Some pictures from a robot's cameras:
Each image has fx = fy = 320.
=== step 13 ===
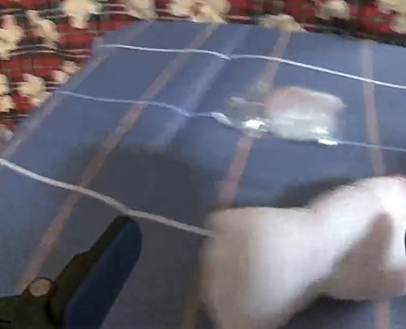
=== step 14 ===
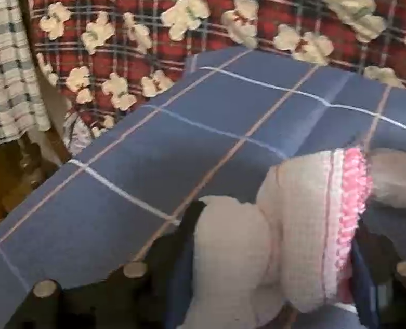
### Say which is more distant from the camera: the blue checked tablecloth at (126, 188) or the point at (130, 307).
The blue checked tablecloth at (126, 188), by depth.

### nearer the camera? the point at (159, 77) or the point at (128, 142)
That's the point at (128, 142).

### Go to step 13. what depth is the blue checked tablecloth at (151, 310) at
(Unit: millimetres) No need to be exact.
141mm from the camera.

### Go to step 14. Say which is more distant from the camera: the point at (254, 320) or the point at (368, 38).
That would be the point at (368, 38).

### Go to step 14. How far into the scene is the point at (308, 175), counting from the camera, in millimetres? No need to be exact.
The point at (308, 175) sits about 102mm away.

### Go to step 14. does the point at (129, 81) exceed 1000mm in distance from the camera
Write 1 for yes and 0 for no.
0

